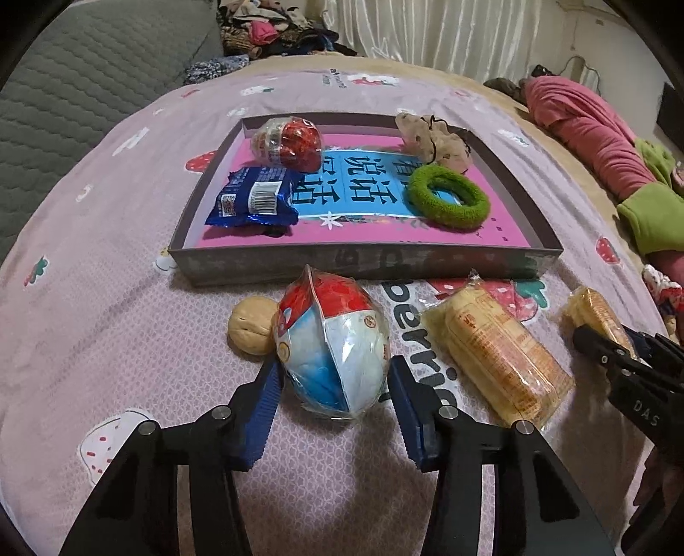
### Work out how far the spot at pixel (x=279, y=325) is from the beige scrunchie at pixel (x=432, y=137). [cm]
About 23.1 cm.

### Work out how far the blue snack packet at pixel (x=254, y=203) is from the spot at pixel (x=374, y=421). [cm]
My estimate is 16.2 cm.

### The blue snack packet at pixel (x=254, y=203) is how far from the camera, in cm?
Somewhere near 17.8 cm.

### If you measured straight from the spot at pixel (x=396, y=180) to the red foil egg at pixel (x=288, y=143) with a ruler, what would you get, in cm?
About 10.8 cm apart.

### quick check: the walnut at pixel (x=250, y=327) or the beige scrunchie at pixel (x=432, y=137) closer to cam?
It's the walnut.

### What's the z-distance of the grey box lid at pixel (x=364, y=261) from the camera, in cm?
Roughly 16.2 cm.

